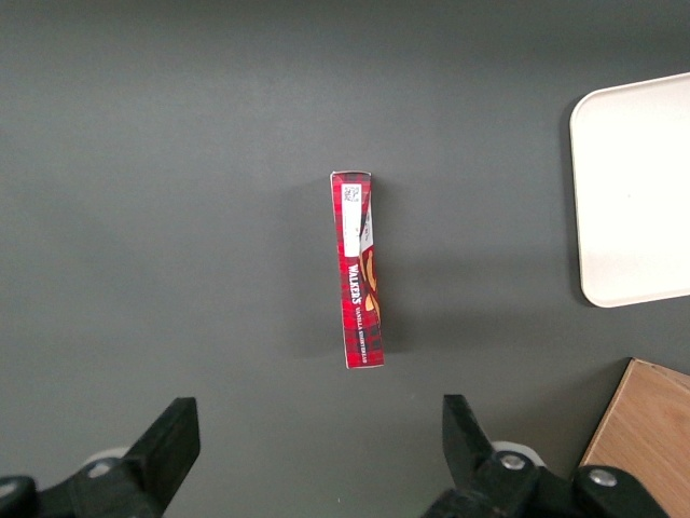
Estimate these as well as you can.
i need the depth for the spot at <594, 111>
I'd say 49.0 cm.
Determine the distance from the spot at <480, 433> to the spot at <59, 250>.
The distance is about 59.7 cm.
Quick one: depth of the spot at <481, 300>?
About 53.9 cm from the camera.
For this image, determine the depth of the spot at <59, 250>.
Maybe 54.3 cm.
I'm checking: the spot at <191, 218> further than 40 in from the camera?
Nope
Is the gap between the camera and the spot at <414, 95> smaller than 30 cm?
Nope
